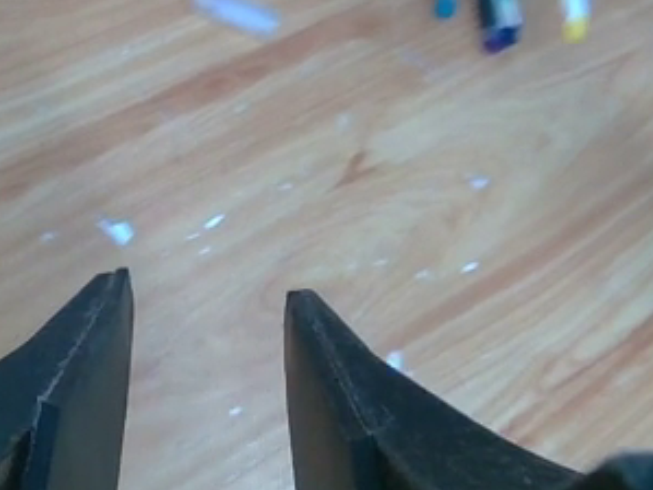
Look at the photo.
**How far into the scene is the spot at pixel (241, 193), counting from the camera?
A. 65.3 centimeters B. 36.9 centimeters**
B. 36.9 centimeters

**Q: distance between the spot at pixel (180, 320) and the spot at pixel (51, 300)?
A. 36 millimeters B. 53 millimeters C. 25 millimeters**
B. 53 millimeters

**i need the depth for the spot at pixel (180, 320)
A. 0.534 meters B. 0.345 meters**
B. 0.345 meters

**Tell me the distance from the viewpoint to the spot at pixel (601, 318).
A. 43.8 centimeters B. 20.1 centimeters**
A. 43.8 centimeters

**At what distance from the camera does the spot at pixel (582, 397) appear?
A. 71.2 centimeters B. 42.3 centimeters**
B. 42.3 centimeters

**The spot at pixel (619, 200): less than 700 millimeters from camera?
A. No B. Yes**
B. Yes

